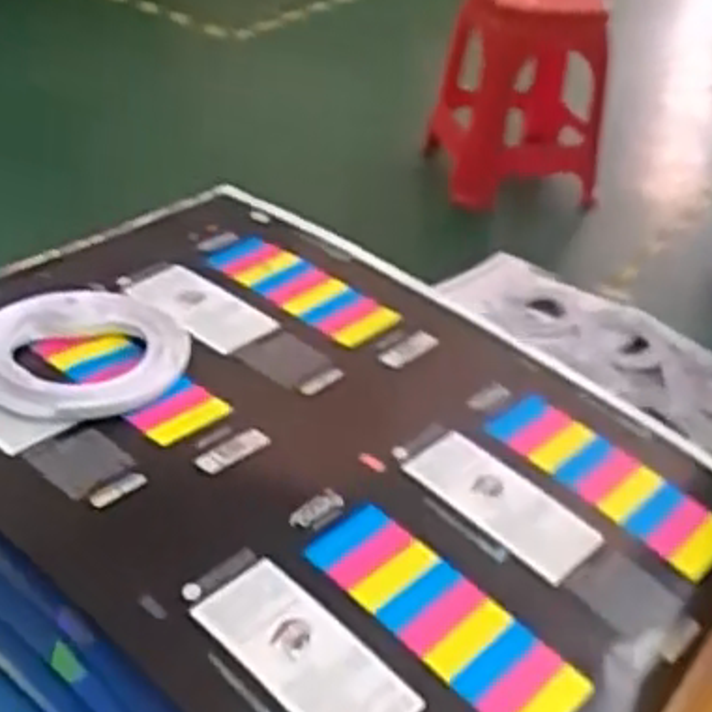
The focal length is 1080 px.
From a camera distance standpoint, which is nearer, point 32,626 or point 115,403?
point 32,626

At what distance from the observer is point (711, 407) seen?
1544 millimetres

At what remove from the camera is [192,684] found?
1.718ft

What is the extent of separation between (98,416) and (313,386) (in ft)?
0.45

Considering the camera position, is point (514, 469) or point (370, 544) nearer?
point (370, 544)

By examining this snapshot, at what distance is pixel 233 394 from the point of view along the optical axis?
0.69 meters

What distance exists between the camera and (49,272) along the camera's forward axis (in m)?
0.80

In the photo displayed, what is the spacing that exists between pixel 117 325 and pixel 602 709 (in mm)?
385

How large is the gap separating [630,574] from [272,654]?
0.694ft

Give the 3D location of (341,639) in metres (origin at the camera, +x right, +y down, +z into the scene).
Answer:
(-0.007, 0.140, 0.541)

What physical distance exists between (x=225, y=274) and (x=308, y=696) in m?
0.38

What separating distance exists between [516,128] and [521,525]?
1.86 meters

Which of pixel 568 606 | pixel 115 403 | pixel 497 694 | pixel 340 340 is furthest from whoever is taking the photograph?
pixel 340 340

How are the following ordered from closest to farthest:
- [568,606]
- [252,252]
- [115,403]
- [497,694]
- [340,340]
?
[497,694] < [568,606] < [115,403] < [340,340] < [252,252]

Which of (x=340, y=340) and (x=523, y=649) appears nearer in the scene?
(x=523, y=649)

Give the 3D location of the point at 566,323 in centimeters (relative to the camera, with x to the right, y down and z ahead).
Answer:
(32.5, -5.1, 165.4)

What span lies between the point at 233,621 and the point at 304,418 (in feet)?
0.54

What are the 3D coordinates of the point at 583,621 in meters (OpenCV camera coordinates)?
(0.122, 0.142, 0.582)

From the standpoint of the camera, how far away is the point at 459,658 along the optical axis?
0.54 m

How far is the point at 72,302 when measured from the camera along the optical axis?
728mm

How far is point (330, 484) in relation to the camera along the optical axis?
630 mm

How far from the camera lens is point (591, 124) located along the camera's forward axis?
7.801ft

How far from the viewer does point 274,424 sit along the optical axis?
0.67 meters
